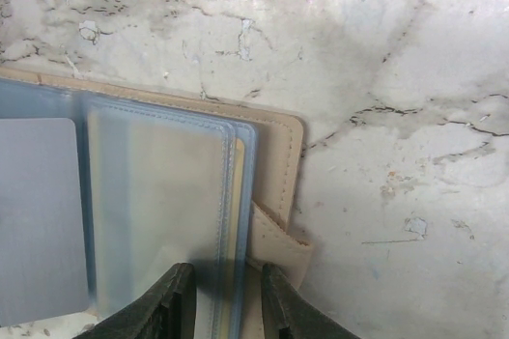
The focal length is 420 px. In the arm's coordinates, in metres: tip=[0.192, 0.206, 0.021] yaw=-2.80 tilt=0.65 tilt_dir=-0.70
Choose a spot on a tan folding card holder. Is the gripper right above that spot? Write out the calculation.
Tan folding card holder: at (274, 247)
Spot straight below the gripper: (227, 273)
Error right in the picture: about 0.016 m
Error up in the picture: about 0.010 m
Picture right, in the arm's axes = (cos(yaw), sin(yaw)) = (cos(-2.80), sin(-2.80)) = (-0.942, -0.335)
Picture up, in the arm's axes = (-sin(yaw), cos(yaw)) = (0.335, -0.942)
Move = error right * picture right + error up * picture up = 0.016 * (-0.942, -0.335) + 0.010 * (0.335, -0.942) = (-0.012, -0.015) m
New position = tip + move = (0.192, 0.206) + (-0.012, -0.015) = (0.180, 0.191) m
Length of the move = sqrt((-0.012)^2 + (-0.015)^2) = 0.019 m
Lined up (within 0.02 m)? 0.019 < 0.02, so yes
